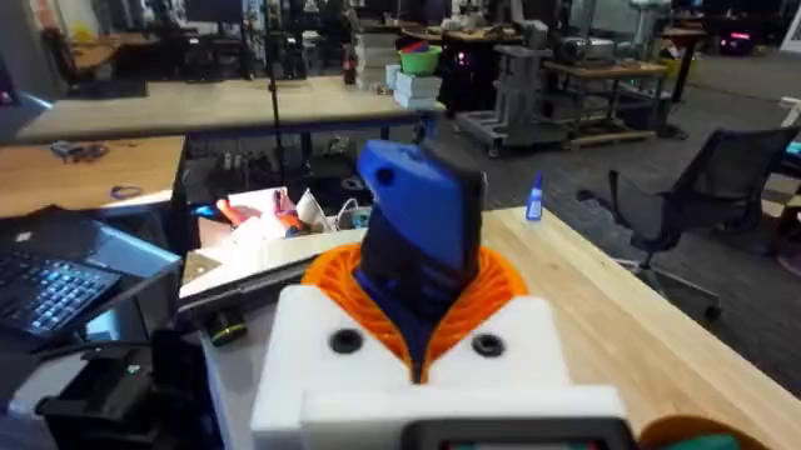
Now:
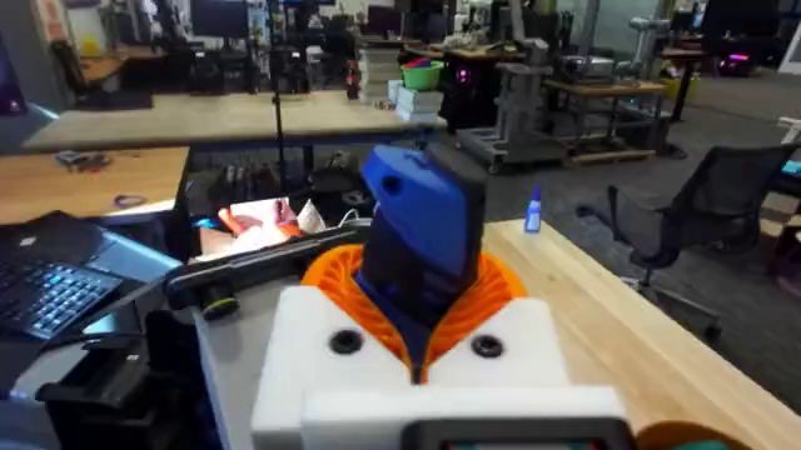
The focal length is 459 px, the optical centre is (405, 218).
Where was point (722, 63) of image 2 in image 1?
[723, 42]
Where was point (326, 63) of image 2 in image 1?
[322, 47]
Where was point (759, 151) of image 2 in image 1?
[761, 134]
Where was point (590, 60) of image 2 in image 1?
[589, 42]
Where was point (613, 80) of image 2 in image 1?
[614, 62]
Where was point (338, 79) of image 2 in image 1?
[335, 63]
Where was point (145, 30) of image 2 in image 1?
[138, 16]
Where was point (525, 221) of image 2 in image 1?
[526, 209]
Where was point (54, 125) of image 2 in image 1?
[48, 115]
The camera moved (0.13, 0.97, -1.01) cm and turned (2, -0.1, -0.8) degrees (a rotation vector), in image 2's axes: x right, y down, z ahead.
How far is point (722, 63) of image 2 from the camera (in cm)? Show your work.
In image 1: (723, 42)
Lens distortion: small
With the camera's turn undone = (723, 42) rotated by (-2, 0.1, 0.8) degrees = (723, 64)
Disparity in x = 723 - 722 = 1 px, too small to triangulate
Depth by eye: about 554.6 cm
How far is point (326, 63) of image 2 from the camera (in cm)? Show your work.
In image 1: (322, 47)
Lens distortion: small
With the camera's turn undone = (322, 47) rotated by (-2, 0.1, 0.8) degrees = (326, 64)
Disparity in y = 64 - 63 = 1 px, too small to triangulate
Depth by eye: about 328.3 cm
